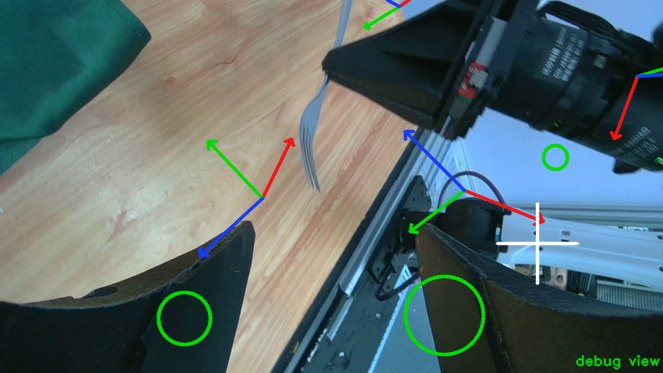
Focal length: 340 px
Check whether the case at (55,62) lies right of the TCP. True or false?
False.
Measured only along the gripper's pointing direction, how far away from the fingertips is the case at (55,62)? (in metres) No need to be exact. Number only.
0.09
